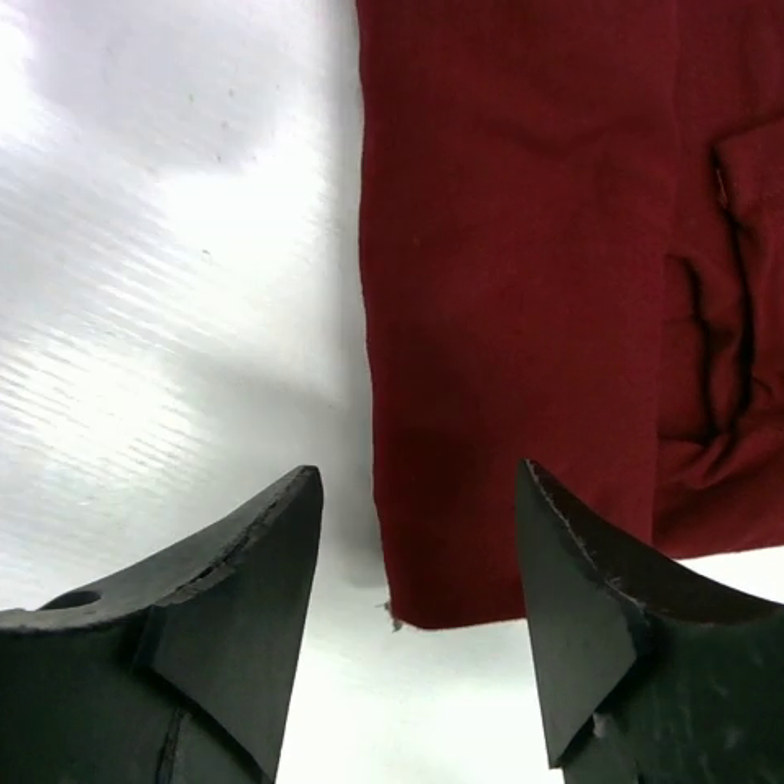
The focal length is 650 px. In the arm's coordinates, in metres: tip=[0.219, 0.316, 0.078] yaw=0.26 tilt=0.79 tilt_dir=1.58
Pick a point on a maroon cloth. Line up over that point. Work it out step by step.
Maroon cloth: pixel (659, 224)
Going straight down, the gripper lands at: (394, 454)
Error right in the image ≈ 0.072 m
Error up in the image ≈ 0.061 m
Image right, in the arm's axes = (cos(yaw), sin(yaw)) = (cos(0.26), sin(0.26)) = (0.966, 0.257)
Image up, in the arm's axes = (-sin(yaw), cos(yaw)) = (-0.257, 0.966)
Move = error right * image right + error up * image up = 0.072 * (0.966, 0.257) + 0.061 * (-0.257, 0.966) = (0.054, 0.077) m
Target = tip + move = (0.219, 0.316) + (0.054, 0.077) = (0.273, 0.393) m
Length of the move = sqrt(0.054^2 + 0.077^2) = 0.094 m
Lined up already (within 0.02 m)? 0.094 >= 0.02, so no
